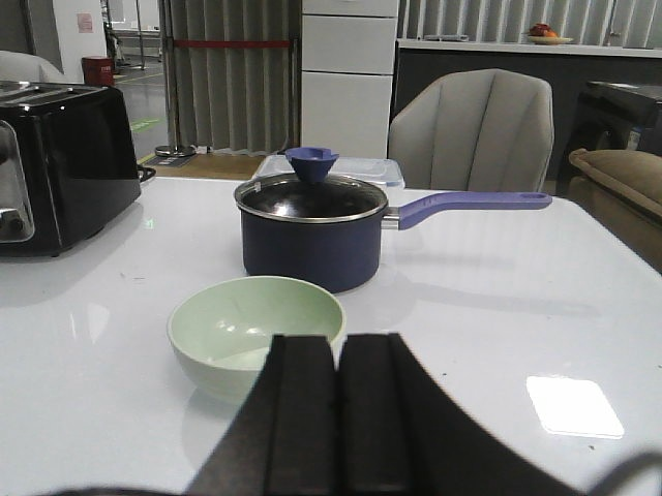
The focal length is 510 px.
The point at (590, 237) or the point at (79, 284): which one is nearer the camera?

The point at (79, 284).

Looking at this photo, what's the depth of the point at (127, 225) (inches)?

28.0 inches.

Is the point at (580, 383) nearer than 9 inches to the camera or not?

Nope.

